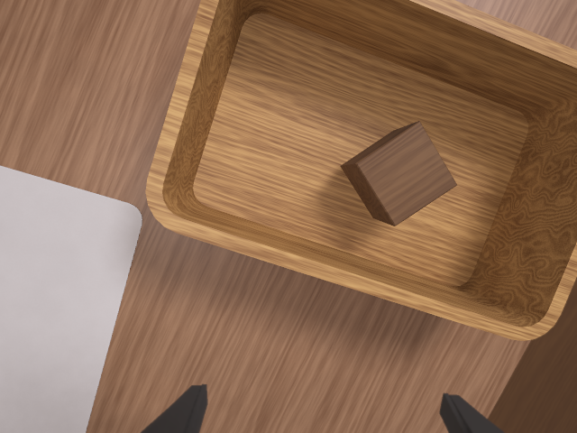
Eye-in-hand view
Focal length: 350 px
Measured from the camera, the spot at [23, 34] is 8.7 in away.
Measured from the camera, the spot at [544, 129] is 9.0 in away.
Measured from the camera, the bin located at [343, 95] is 9.2 in away.
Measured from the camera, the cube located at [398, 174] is 7.8 in away.
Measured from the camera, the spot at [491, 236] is 9.6 in away.
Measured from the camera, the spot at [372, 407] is 10.3 in away.
